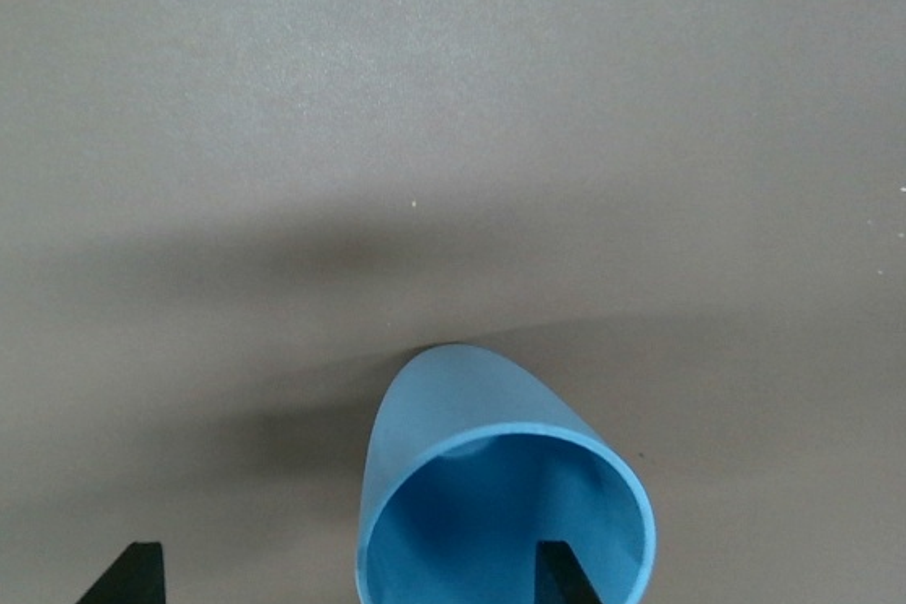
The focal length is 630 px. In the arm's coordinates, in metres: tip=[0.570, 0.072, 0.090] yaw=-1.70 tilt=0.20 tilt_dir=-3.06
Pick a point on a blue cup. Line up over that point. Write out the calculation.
Blue cup: at (481, 468)
Spot straight below the gripper: (352, 555)
Error right in the image: about 0.050 m
Error up in the image: about -0.027 m (measured in the arm's xy plane; from this camera angle, the point appears above the landing spot)
Image right, in the arm's axes = (cos(yaw), sin(yaw)) = (cos(-1.70), sin(-1.70)) = (-0.129, -0.992)
Image up, in the arm's axes = (-sin(yaw), cos(yaw)) = (0.992, -0.129)
Move = error right * image right + error up * image up = 0.050 * (-0.129, -0.992) + (-0.027) * (0.992, -0.129) = (-0.033, -0.046) m
Target = tip + move = (0.570, 0.072) + (-0.033, -0.046) = (0.537, 0.026) m
Length of the move = sqrt((-0.033)^2 + (-0.046)^2) = 0.057 m
Lined up already (within 0.02 m)? 0.057 >= 0.02, so no
